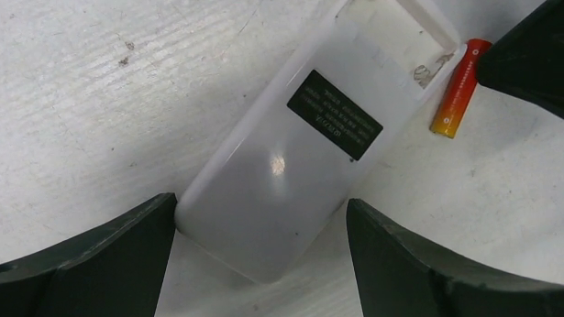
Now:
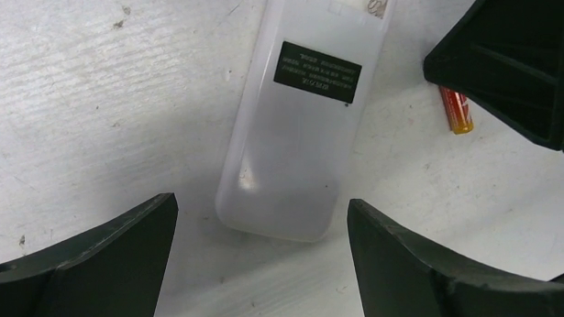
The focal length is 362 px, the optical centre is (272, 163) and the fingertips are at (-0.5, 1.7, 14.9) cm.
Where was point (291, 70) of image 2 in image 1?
[309, 101]
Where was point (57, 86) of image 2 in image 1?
[70, 131]
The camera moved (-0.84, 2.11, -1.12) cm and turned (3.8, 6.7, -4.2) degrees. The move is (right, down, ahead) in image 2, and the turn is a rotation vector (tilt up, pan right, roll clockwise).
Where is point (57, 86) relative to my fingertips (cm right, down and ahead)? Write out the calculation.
In image 1: (70, 131)
Lens distortion: small
With the camera's turn undone = (70, 131) rotated by (-3.8, -6.7, 4.2) degrees = (14, 136)
Parallax in y = 136 - 86 = 50 px
Pixels from centre = 136 - 163 = -27 px
Depth = (focal length · move down - pixels from centre · move ahead) / parallax = (362 · 2.11 - (-27) · (-1.12)) / 50 = (763.82 - 30.24) / 50 = 733.58 / 50 = 14.7 cm
Right of the camera ≈ -8.9 cm
Down from the camera ≈ -3.2 cm
Offset = (right, down, depth) - fingertips = (-8.9, -3.2, 14.7) - (-0.5, 1.7, 14.9) = (-8.4, -4.9, -0.2) cm
Would the fingertips close on that exact spot? no
